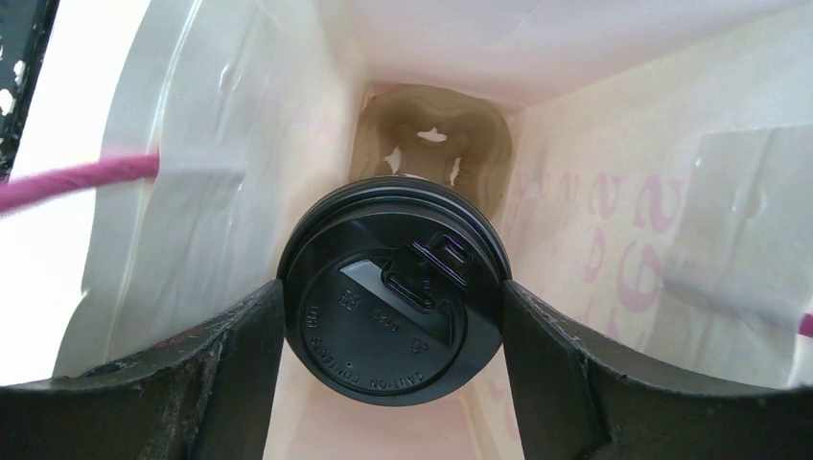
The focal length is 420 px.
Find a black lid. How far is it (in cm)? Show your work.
Position in the image: (393, 264)
Edges: (380, 177), (413, 404)
Apparent size = √((413 - 380)² + (404 - 177)²) = 229 px
Actual size ≈ 8.1 cm
Distance from the camera = focal length × actual size / apparent size = 420 × 8.1 / 229 = 14.9 cm
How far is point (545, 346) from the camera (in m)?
0.101
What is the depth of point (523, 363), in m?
0.119
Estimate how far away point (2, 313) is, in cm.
22.2
